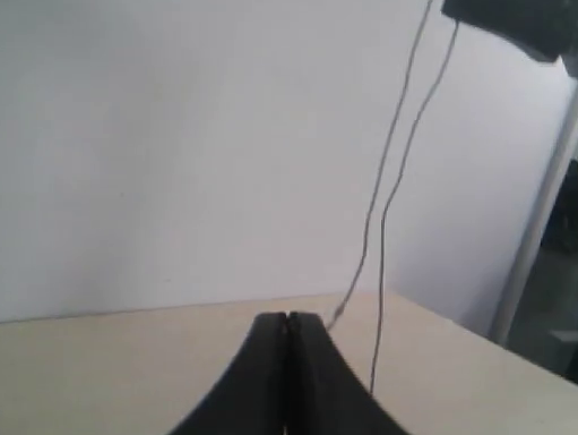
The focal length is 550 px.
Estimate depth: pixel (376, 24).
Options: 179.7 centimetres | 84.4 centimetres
84.4 centimetres
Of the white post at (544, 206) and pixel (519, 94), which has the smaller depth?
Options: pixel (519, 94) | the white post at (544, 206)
pixel (519, 94)
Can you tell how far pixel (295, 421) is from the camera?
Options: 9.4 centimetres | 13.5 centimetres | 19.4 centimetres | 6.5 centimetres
9.4 centimetres
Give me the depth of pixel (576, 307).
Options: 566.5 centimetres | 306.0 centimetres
306.0 centimetres
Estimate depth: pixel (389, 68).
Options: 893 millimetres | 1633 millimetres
893 millimetres
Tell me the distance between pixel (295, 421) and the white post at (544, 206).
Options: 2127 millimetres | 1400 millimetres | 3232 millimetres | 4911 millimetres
1400 millimetres
